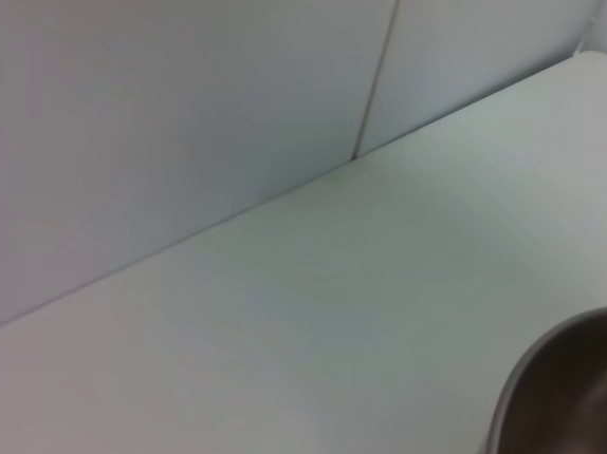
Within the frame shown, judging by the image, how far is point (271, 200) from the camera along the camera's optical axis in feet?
1.368

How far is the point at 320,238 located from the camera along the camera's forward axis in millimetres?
398

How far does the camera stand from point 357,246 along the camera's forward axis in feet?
1.307

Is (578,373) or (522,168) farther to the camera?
(522,168)

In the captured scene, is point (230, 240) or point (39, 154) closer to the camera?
point (39, 154)

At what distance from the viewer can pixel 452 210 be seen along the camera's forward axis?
1.451 feet

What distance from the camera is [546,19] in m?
0.583

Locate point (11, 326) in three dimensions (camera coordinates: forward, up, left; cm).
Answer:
(31.3, -4.8, 14.1)

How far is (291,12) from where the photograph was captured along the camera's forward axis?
0.324 metres

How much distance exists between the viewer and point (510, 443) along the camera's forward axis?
0.883ft

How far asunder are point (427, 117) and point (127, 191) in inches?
11.13

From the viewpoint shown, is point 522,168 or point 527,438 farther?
point 522,168

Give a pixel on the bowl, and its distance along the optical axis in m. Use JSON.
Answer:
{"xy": [577, 404], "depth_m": 0.282}

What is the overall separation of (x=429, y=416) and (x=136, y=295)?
0.162 meters

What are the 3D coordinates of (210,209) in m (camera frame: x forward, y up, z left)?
(0.376, 0.010, 0.054)

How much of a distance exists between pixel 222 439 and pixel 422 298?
14.7 centimetres

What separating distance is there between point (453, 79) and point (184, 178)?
0.864 feet

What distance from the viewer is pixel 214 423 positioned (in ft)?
0.961
